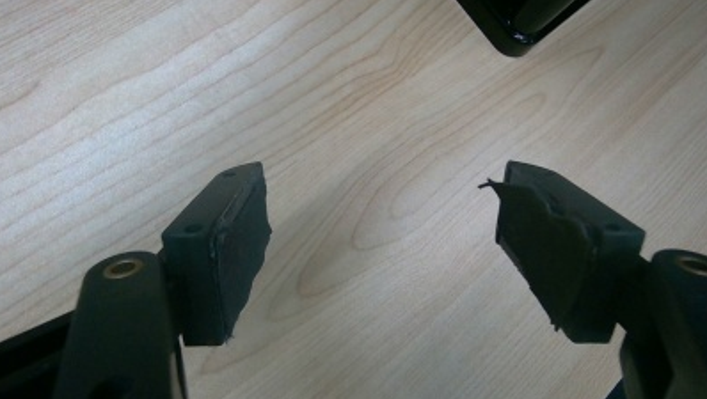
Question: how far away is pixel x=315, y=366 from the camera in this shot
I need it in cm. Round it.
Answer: 16 cm

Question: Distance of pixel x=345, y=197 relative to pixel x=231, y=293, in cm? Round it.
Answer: 9 cm

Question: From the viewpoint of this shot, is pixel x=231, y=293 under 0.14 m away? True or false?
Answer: true

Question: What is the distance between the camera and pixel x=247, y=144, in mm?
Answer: 163 mm

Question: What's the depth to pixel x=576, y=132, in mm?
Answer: 195 mm

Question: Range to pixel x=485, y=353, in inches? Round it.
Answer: 7 in

